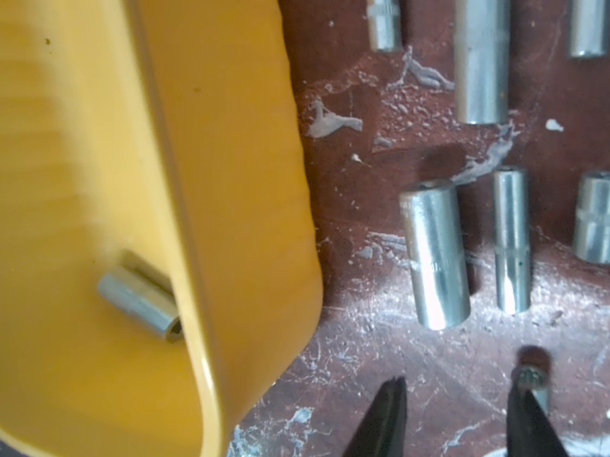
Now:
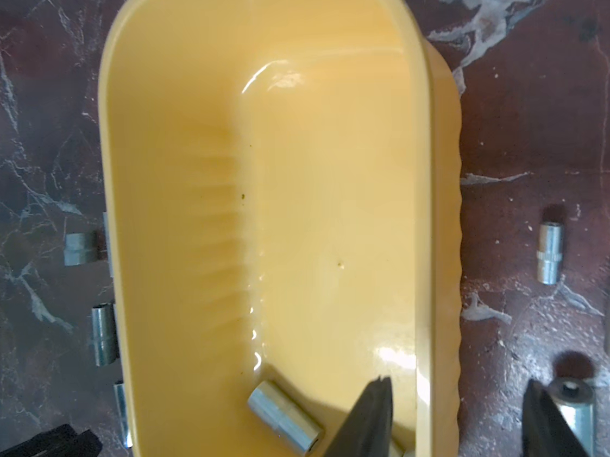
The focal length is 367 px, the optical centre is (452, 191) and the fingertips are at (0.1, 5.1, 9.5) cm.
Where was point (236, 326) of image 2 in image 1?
[72, 205]
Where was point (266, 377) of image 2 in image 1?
[125, 264]
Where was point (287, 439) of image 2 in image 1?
[142, 321]
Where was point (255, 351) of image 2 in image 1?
[105, 235]
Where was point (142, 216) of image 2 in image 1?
out of view
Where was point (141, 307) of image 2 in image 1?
out of view
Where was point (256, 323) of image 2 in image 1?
[100, 202]
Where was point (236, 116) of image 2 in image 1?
out of view
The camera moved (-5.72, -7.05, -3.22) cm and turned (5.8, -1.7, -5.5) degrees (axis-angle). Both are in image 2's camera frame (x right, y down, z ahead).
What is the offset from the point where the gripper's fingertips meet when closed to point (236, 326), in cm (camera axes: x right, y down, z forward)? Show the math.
Same point in image 1: (72, 205)
Lens distortion: small
Without the rotation = (72, 205) rotated by (-5.8, 1.7, 5.5) degrees = (91, 206)
Parallax in x = 91 - 236 = -145 px
Pixels from centre = 91 - 452 = -361 px
Depth = (focal length × move right - pixels from centre × move ahead) / parallax = (367 × (-5.72) - (-361) × (-3.22)) / (-145) = (-2099.24 - 1162.42) / (-145) = -3261.66 / (-145) = 22.5 cm
Right of the camera ≈ -13.3 cm
Down from the camera ≈ 7.8 cm
Offset = (right, down, depth) - fingertips = (-13.3, 7.8, 22.5) - (0.1, 5.1, 9.5) = (-13.4, 2.7, 13.0) cm
Would closing now pinch that exact spot? no
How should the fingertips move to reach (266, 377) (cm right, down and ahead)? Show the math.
Same point in image 1: (125, 264)
Lens distortion: small
Without the rotation = (125, 264) rotated by (-5.8, 1.7, 5.5) degrees = (130, 270)
Parallax in x = 130 - 266 = -136 px
Pixels from centre = 130 - 452 = -322 px
Depth = (focal length × move right - pixels from centre × move ahead) / parallax = (367 × (-5.72) - (-322) × (-3.22)) / (-136) = (-2099.24 - 1036.84) / (-136) = -3136.08 / (-136) = 23.1 cm
Right of the camera ≈ -11.7 cm
Down from the camera ≈ 11.0 cm
Offset = (right, down, depth) - fingertips = (-11.7, 11.0, 23.1) - (0.1, 5.1, 9.5) = (-11.8, 5.9, 13.6) cm
Would closing now pinch that exact spot? no
